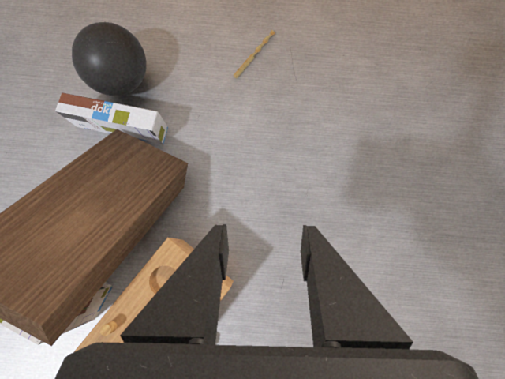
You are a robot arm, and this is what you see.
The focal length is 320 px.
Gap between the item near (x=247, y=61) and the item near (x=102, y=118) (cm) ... 8.9 cm
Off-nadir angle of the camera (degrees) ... 11°
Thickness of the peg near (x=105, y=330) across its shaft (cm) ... 0.8 cm
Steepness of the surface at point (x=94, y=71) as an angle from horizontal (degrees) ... 50°
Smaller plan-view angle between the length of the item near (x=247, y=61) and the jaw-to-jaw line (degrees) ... 53°
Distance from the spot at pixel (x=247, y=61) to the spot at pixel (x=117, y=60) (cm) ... 13.1 cm
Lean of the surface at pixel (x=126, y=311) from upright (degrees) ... 90°
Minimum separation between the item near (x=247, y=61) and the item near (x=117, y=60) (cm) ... 8.9 cm
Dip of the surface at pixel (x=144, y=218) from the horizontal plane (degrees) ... 89°
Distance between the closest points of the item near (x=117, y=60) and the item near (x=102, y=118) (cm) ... 1.1 cm
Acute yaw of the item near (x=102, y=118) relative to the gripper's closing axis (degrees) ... 11°
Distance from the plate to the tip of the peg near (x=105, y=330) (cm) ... 1.1 cm
